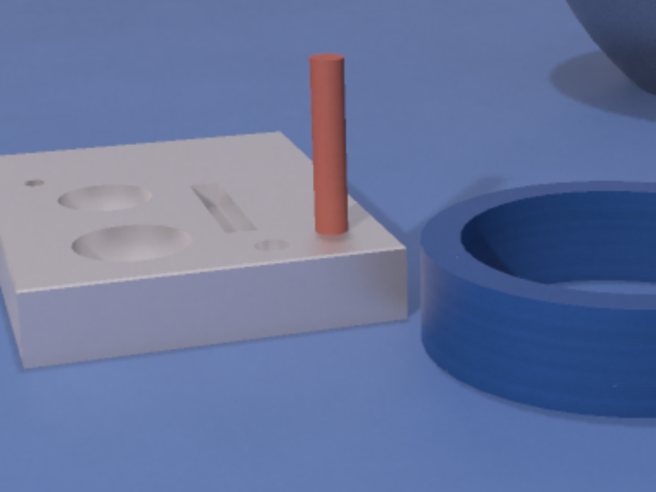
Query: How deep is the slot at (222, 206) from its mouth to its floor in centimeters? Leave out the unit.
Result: 0.6
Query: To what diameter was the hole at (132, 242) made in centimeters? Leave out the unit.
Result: 2.8
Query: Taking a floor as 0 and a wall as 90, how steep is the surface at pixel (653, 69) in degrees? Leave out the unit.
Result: 47
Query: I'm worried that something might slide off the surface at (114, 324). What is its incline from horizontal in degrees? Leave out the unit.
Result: 90
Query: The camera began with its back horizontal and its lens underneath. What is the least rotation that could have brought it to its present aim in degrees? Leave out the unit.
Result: 72
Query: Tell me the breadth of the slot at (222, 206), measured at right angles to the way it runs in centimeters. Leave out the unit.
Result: 0.8
